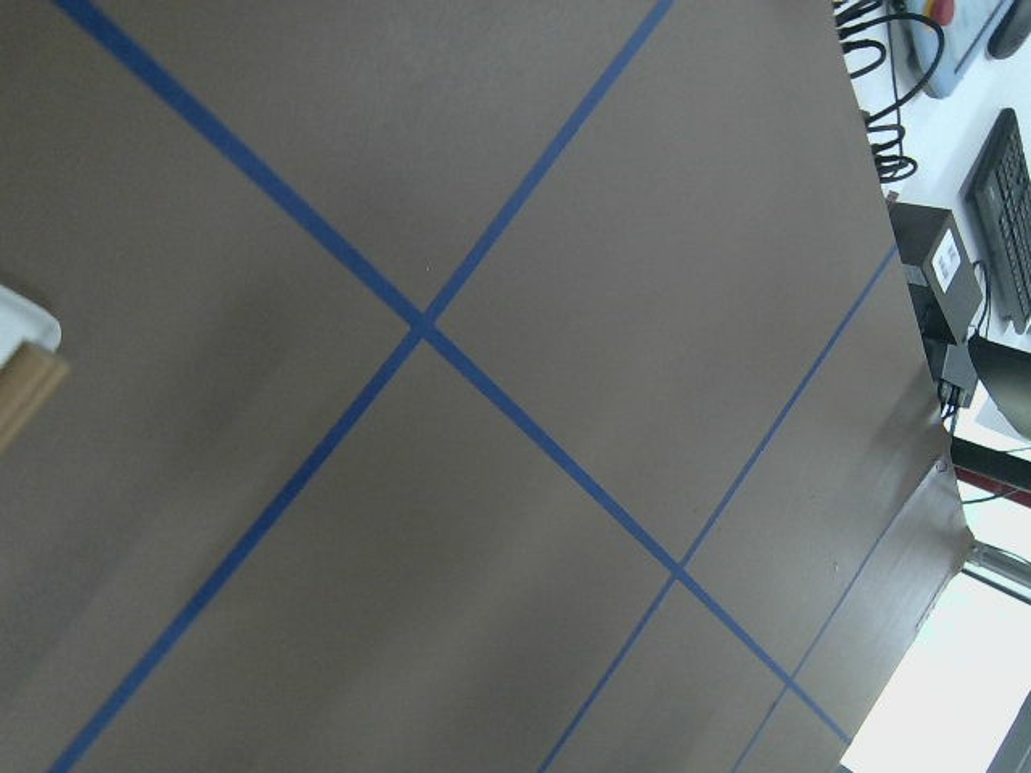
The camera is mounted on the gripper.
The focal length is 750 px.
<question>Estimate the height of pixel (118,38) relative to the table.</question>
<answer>approximately 0.00 m</answer>
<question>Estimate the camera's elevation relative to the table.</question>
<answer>approximately 0.35 m</answer>
